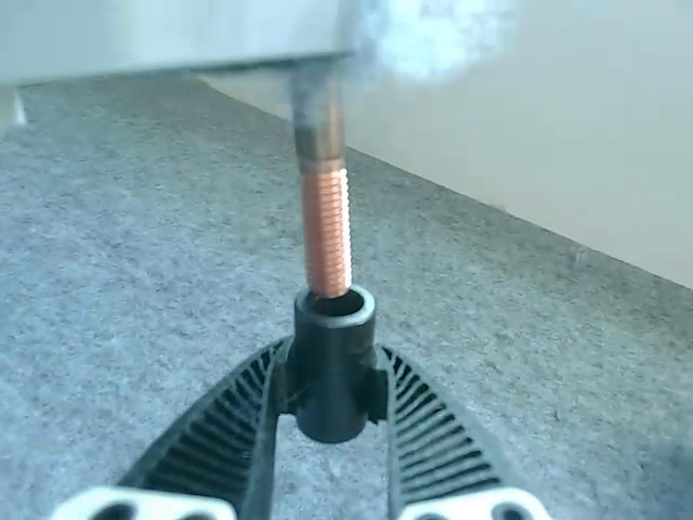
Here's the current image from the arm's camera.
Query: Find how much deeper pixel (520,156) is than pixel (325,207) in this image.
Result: Approx. 34.6 cm
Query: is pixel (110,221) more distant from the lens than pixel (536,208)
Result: No
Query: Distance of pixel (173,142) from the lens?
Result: Approx. 50.5 cm
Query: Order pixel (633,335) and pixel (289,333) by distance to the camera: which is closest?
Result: Pixel (289,333)
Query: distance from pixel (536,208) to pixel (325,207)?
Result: Approx. 39.8 cm
